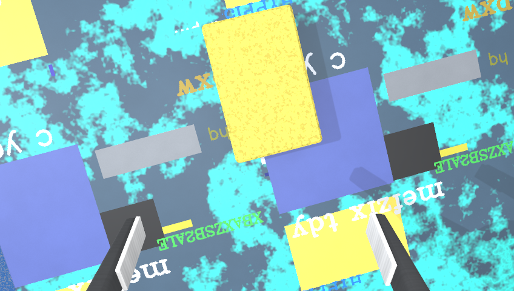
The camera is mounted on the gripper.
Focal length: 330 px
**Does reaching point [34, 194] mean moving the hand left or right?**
Left.

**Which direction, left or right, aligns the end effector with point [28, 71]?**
Left.

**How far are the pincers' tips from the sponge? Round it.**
0.14 m.

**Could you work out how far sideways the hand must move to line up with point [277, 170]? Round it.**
Right 0.02 m.

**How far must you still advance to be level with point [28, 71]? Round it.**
0.16 m.

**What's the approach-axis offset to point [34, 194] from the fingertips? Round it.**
0.11 m.

